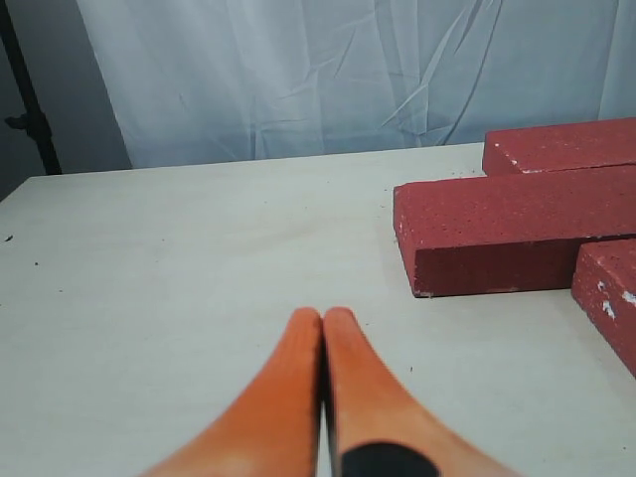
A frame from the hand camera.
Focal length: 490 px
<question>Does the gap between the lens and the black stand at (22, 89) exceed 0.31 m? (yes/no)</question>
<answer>yes</answer>
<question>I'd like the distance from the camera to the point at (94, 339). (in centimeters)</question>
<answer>40.4 cm</answer>
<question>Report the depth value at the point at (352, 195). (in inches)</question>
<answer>22.9 in</answer>
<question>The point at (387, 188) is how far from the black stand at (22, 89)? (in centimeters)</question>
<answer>54.2 cm</answer>
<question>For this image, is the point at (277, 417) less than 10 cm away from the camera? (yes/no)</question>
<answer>yes</answer>
